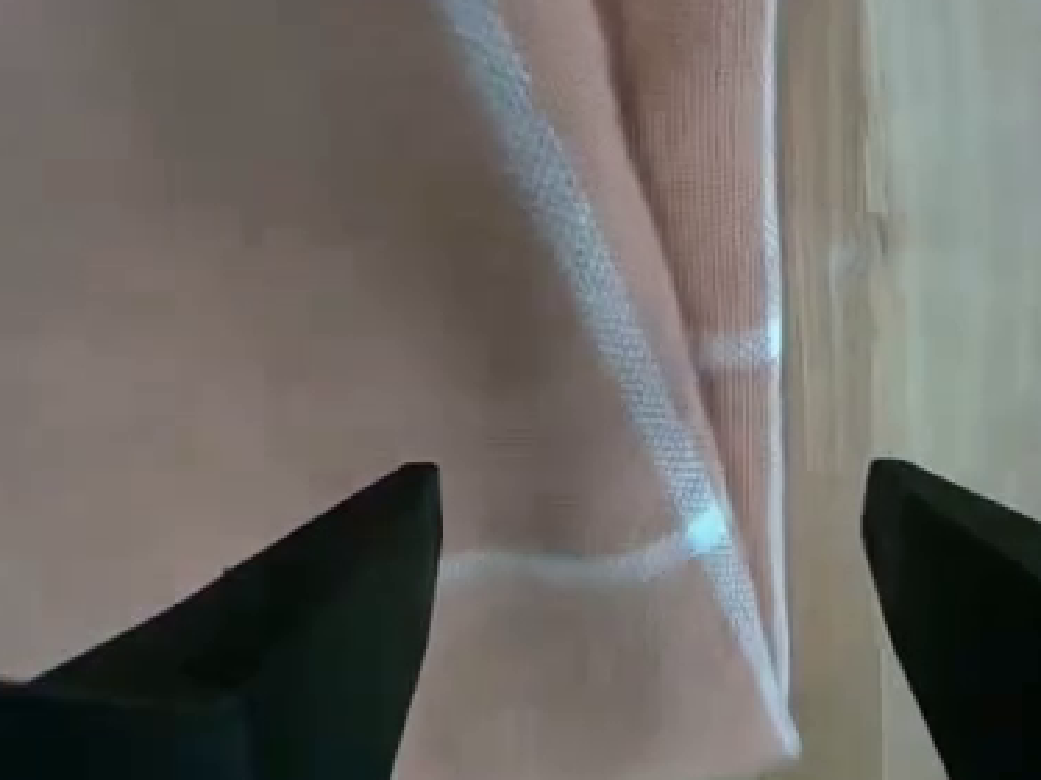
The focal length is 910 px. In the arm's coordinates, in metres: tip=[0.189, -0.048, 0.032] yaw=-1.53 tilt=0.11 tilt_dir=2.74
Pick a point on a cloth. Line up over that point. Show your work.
Cloth: at (232, 151)
Spot straight below the gripper: (653, 347)
Error right in the picture ≈ -0.066 m
Error up in the picture ≈ 0.032 m
Picture right, in the arm's axes = (cos(yaw), sin(yaw)) = (cos(-1.53), sin(-1.53)) = (0.041, -0.999)
Picture up, in the arm's axes = (-sin(yaw), cos(yaw)) = (0.999, 0.041)
Move = error right * picture right + error up * picture up = -0.066 * (0.041, -0.999) + 0.032 * (0.999, 0.041) = (0.029, 0.067) m
Target = tip + move = (0.189, -0.048) + (0.029, 0.067) = (0.218, 0.019) m
Distance to move = sqrt(0.029^2 + 0.067^2) = 0.073 m
Lined up already (within 0.02 m)? 0.073 >= 0.02, so no
